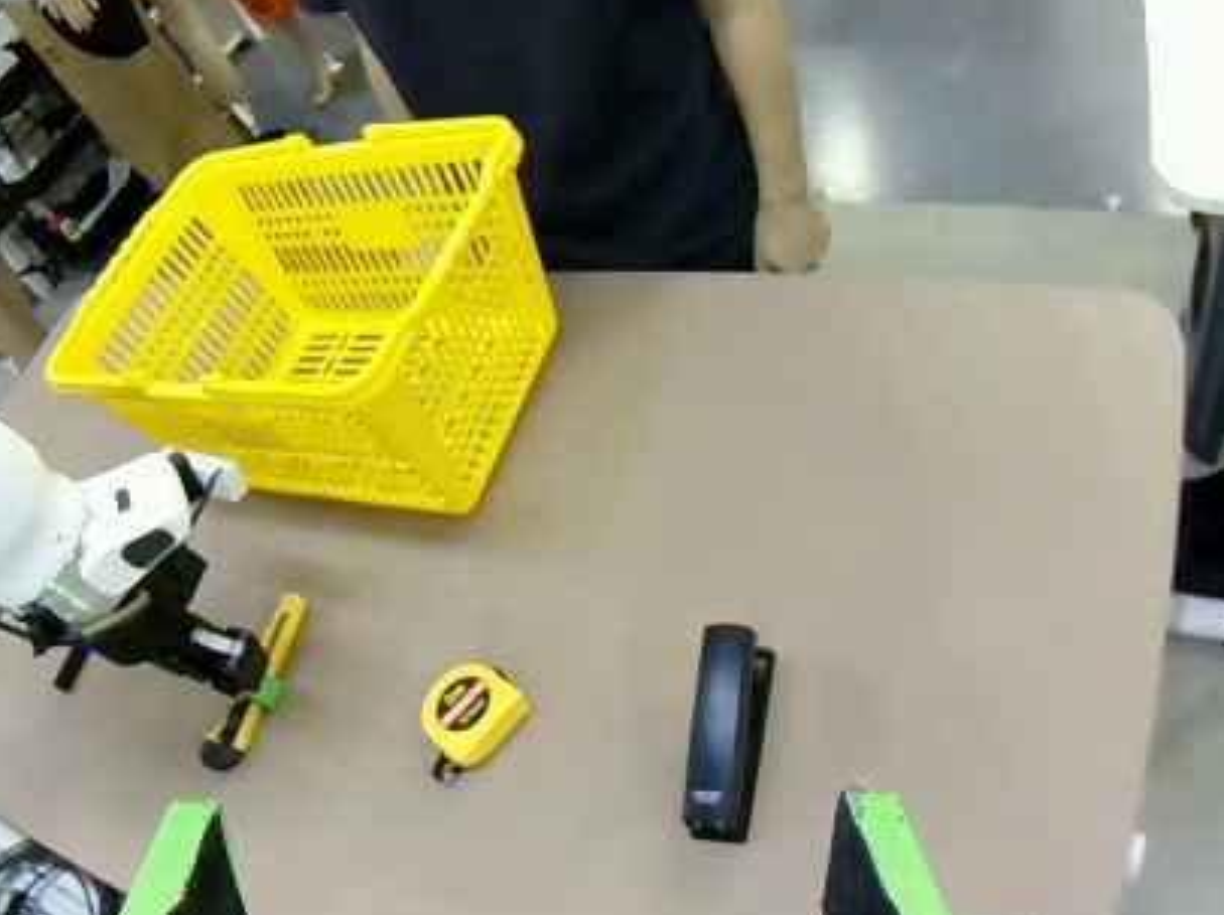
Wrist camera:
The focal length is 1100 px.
teleop here, will the round yellow tape measure @ (x=472, y=708) fit between the pads at 0.02 metres open? (Y/N)
N
i need the depth for the yellow basket @ (x=324, y=315)
Measure in m.
Roughly 1.001 metres.
depth of the round yellow tape measure @ (x=472, y=708)
Measure in m.
Its depth is about 0.678 metres.
